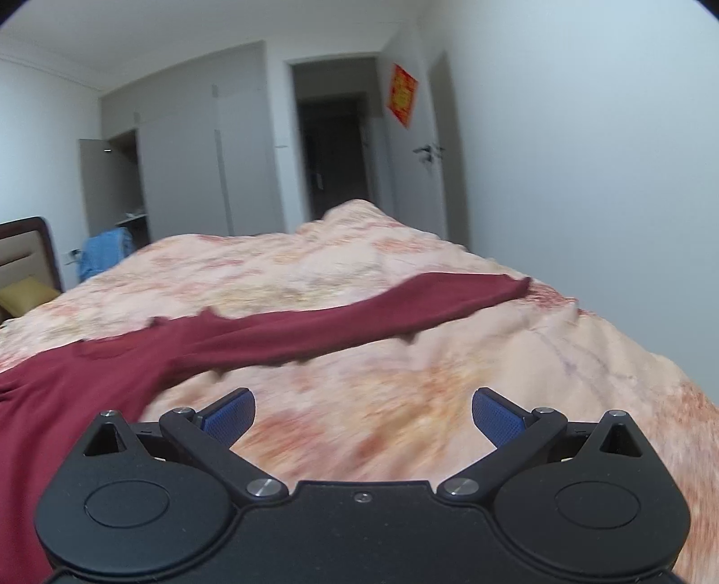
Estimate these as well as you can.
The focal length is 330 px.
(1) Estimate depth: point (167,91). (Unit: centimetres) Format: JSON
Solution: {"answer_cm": 229.1}
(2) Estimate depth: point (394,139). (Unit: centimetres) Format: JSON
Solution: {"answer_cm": 262.9}
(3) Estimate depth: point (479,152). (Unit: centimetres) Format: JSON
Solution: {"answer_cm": 210.8}
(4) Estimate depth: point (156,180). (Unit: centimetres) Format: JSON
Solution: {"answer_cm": 255.3}
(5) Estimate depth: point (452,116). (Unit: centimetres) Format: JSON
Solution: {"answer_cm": 230.3}
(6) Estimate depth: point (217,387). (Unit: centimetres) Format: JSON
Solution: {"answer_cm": 31.1}
